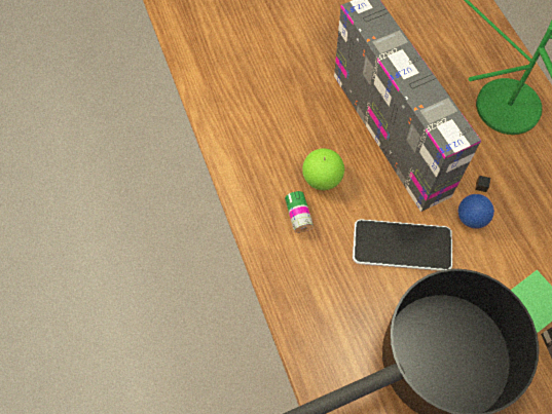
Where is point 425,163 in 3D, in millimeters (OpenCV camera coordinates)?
(226, -66, 962)

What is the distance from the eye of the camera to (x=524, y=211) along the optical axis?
1.057 m

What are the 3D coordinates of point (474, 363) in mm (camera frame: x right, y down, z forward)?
(298, 235, 953)

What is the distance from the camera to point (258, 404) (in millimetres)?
1790

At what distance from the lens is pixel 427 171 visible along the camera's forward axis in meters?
0.966

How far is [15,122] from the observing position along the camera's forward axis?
2192 millimetres

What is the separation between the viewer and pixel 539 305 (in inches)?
38.69

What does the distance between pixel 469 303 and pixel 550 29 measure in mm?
434

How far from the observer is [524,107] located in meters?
1.125

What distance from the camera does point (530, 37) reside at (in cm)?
229.2

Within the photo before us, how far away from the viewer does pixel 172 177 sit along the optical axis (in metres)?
2.091

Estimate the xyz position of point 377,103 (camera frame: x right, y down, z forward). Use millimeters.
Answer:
(166, -169, 1036)

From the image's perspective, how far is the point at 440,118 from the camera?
0.914 m
